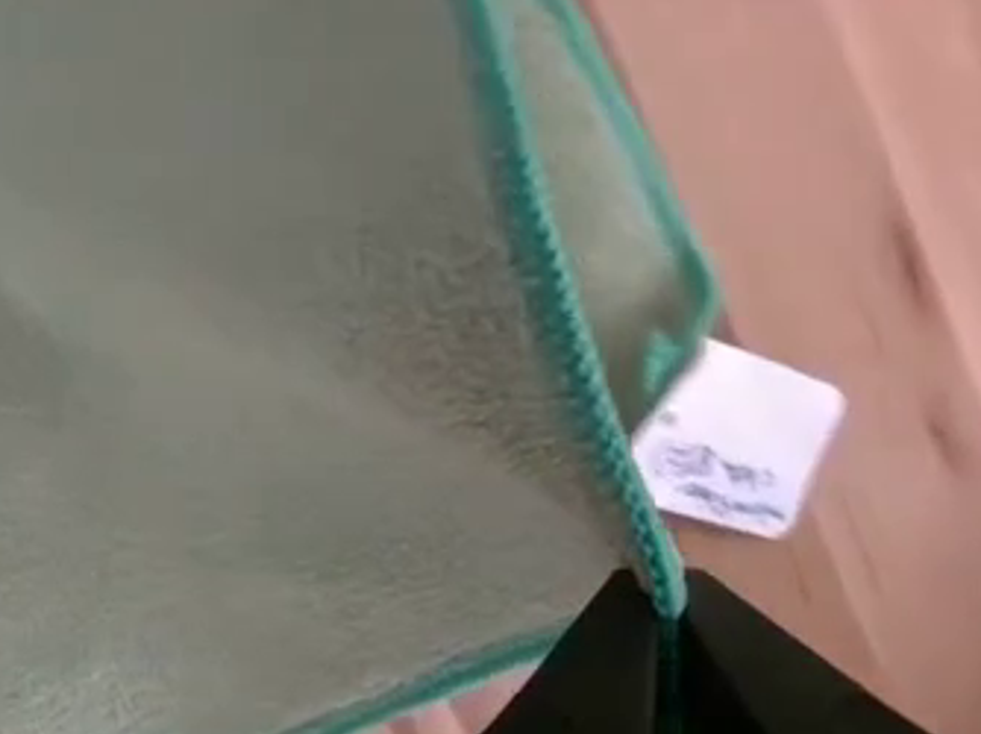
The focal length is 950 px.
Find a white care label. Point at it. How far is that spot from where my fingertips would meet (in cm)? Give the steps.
Where the fingertips would meet: pixel (665, 612), depth ≈ 10.9 cm
White care label: pixel (738, 453), depth ≈ 20.2 cm
Forward = object depth − fingertip depth = 20.2 − 10.9 = 9.3 cm
Right of the fingertips ≈ 2.5 cm
Down from the fingertips ≈ -1.8 cm
Straight-line distance = √(forward² + right² + down²) = √(9.3² + 2.5² + (-1.8)²) = 9.8 cm
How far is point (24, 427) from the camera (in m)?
0.18
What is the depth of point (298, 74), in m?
0.17
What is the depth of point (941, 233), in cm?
20.1
